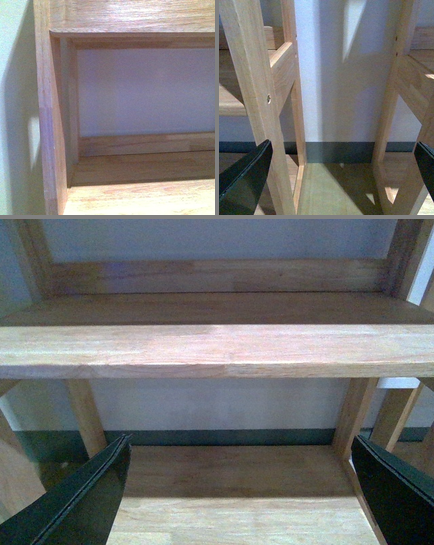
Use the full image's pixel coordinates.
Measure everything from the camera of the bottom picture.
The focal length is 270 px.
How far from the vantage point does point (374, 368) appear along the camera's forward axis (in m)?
0.268

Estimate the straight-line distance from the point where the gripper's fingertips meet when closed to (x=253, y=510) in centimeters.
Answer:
54.3

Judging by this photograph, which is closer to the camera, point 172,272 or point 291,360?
point 291,360

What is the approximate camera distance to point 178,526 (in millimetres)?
553

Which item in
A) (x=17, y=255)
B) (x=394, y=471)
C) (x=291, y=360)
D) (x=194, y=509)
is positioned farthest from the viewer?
(x=194, y=509)

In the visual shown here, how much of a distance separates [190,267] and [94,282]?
18.6 cm

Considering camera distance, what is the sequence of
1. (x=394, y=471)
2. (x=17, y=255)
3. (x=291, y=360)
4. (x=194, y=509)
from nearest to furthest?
(x=394, y=471)
(x=291, y=360)
(x=17, y=255)
(x=194, y=509)

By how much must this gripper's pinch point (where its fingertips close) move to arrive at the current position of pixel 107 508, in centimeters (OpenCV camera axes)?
(-4.0, 1.4, -2.2)

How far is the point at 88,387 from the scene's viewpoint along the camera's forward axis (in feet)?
2.048

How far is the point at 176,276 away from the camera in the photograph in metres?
0.493

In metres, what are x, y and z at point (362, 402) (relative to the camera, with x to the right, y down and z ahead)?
(0.311, 0.037, 0.574)

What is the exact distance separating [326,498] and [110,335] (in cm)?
55.6

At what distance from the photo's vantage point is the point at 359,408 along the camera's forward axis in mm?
590

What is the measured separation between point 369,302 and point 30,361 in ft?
1.634

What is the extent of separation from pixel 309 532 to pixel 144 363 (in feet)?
1.593

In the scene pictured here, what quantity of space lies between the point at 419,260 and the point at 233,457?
544mm

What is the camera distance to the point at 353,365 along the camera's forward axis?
266mm

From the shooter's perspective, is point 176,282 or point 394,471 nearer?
point 394,471

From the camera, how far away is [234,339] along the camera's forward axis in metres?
0.318

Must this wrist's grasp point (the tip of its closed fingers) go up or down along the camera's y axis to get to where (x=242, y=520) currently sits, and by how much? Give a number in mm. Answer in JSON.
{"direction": "down", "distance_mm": 260}

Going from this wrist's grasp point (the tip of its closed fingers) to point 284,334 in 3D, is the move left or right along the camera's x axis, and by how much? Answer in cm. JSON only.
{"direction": "right", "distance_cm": 7.5}

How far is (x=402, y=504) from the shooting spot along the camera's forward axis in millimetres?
74

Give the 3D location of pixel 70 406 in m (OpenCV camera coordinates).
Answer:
(-0.321, 0.047, 0.589)

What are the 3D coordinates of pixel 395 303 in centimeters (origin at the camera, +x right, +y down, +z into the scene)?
(29.6, -13.4, 44.4)

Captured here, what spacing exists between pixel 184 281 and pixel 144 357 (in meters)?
0.271

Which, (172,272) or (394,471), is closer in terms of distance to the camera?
(394,471)

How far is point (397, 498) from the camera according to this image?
7.6cm
